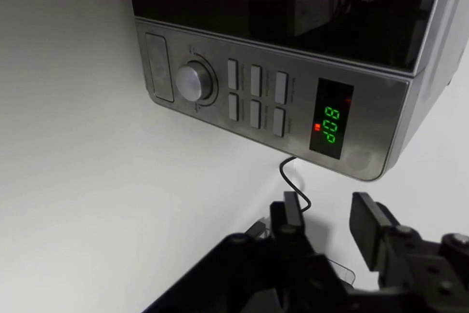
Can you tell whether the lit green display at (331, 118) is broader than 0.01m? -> yes
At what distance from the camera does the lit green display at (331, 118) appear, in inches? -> 9.1in
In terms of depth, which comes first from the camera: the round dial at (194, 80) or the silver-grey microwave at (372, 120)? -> the silver-grey microwave
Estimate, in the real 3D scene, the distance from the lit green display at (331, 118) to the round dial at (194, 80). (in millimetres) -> 114mm
